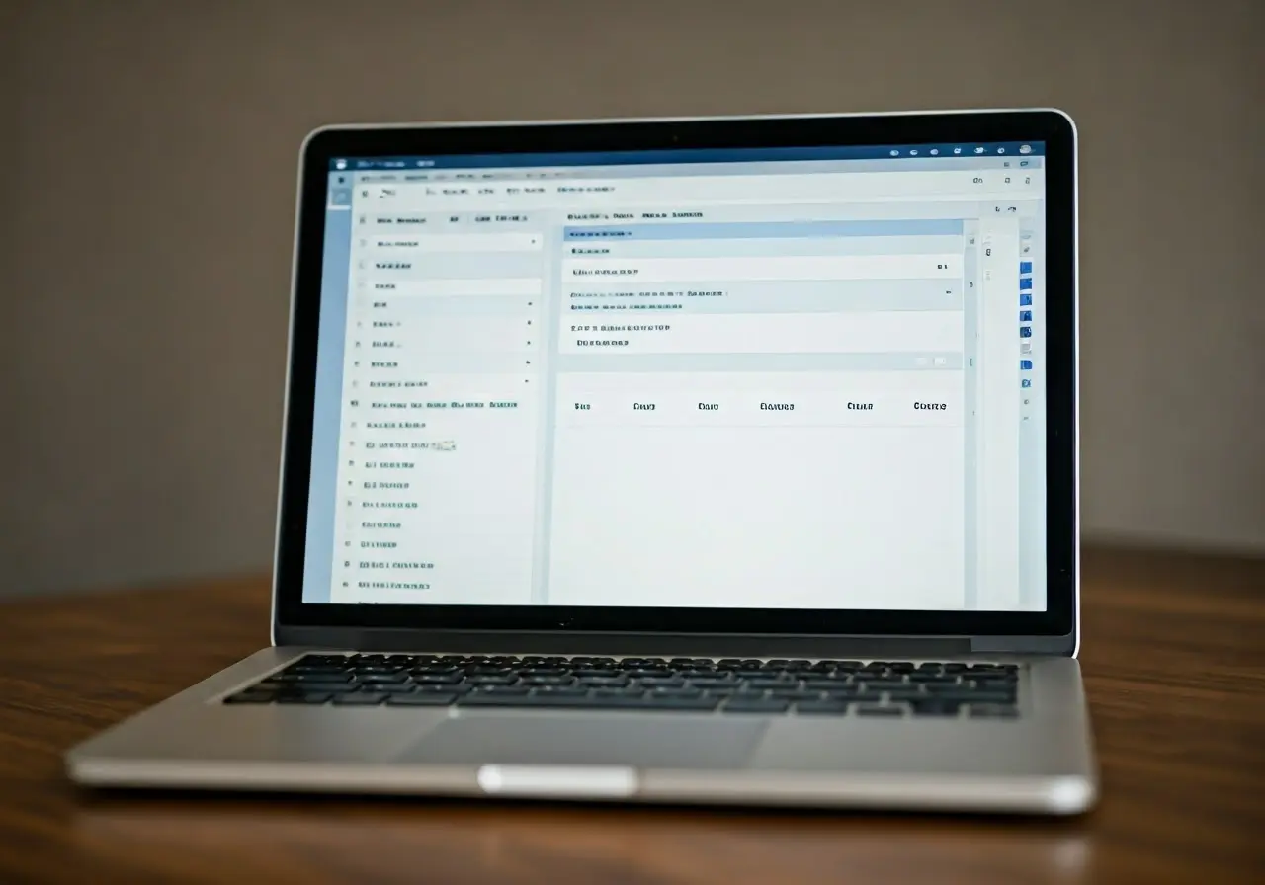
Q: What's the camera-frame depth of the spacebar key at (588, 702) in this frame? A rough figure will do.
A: 23 inches
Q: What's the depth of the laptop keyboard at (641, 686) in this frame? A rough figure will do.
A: 24 inches
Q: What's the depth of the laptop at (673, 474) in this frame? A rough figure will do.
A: 27 inches
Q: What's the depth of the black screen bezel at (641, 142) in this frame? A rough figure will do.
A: 28 inches
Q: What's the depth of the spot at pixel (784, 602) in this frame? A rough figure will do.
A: 27 inches
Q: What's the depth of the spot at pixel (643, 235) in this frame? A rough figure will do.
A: 28 inches
